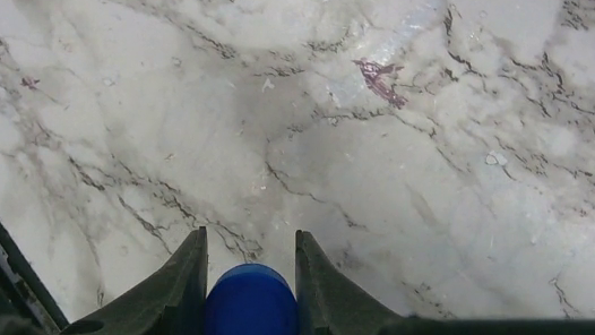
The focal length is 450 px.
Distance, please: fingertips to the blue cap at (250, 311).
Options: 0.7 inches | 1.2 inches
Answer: 1.2 inches
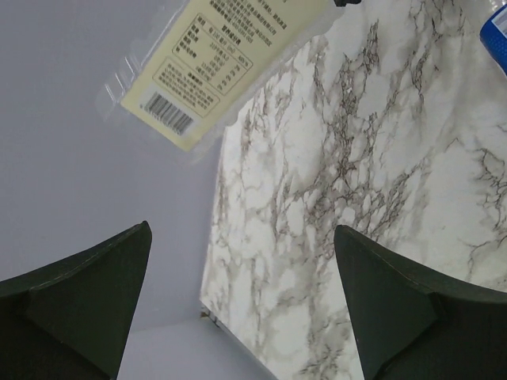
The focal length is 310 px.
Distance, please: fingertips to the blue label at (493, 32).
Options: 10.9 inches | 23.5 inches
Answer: 10.9 inches
